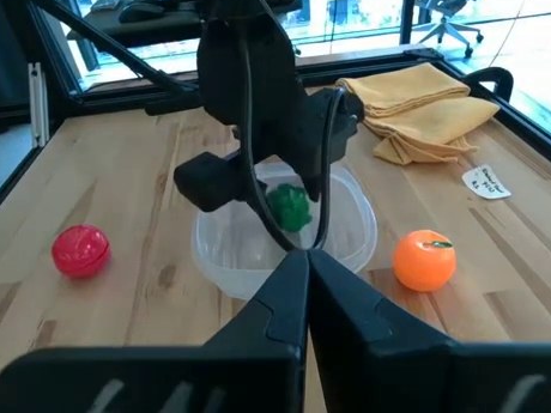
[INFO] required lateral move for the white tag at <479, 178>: right
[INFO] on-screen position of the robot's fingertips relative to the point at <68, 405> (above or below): above
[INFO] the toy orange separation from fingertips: 25.2 cm
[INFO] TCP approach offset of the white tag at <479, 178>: 35.7 cm
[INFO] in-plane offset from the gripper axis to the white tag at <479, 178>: 24.7 cm to the right, then 8.8 cm down
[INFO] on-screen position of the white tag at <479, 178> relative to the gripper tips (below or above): above
